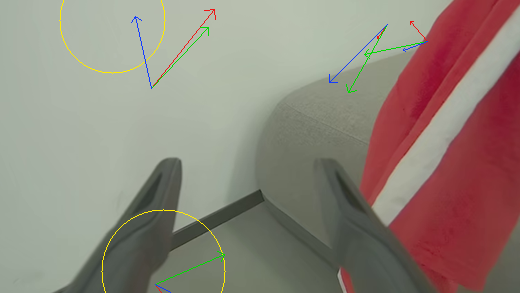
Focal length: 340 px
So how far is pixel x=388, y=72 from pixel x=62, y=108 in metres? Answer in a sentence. My estimate is 0.619 metres.
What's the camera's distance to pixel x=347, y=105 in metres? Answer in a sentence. Its depth is about 0.593 metres.
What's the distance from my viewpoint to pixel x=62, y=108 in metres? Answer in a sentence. Pixel x=62, y=108 sits about 0.463 metres away.
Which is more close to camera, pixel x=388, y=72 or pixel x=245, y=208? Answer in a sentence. Pixel x=388, y=72 is closest.
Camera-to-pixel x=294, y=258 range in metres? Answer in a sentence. The depth is 0.739 metres.
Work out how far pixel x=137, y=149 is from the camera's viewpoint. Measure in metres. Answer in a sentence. It's about 0.574 metres away.
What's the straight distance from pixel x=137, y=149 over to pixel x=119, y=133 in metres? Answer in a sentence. The distance is about 0.048 metres.
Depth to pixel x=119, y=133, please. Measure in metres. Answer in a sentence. Its depth is about 0.538 metres.
